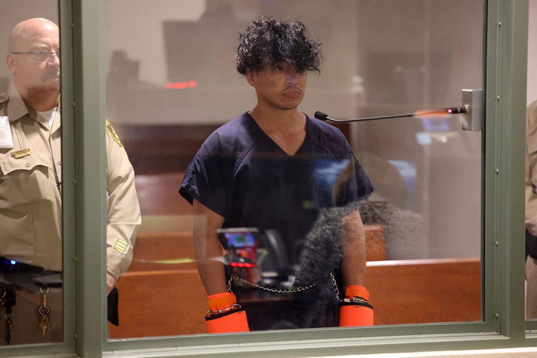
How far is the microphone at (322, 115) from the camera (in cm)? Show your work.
Edges: (314, 113), (329, 119)
True size across the view ~ 5.4 cm
Size in pixels = sqrt((329 - 314)**2 + (119 - 113)**2) = 16 px
Focal length ~ 1260 px
Distance from the camera = focal length * true size / size in pixels = 1260 * 5.4 / 16 = 425.2 cm
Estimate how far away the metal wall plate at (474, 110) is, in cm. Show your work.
Edges: (473, 89), (473, 131)
True size across the view ~ 14.5 cm
Size in pixels = 131 - 89 = 42 px
Distance from the camera = focal length * true size / size in pixels = 1260 * 14.5 / 42 = 435.0 cm
